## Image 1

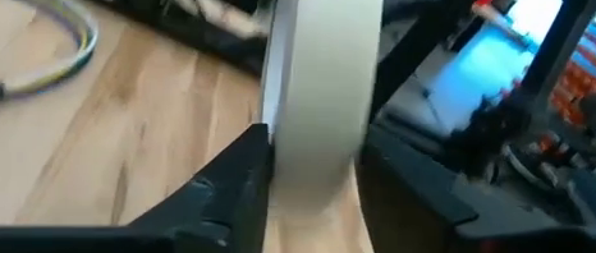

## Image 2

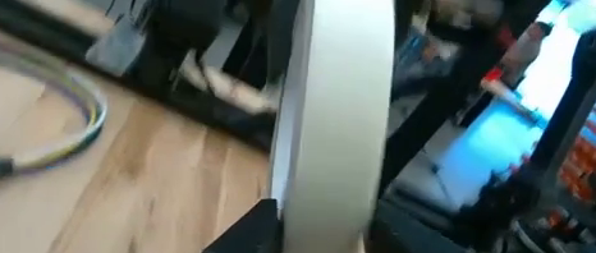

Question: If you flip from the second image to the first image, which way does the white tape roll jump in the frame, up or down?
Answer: up

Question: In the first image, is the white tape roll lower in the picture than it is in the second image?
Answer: no

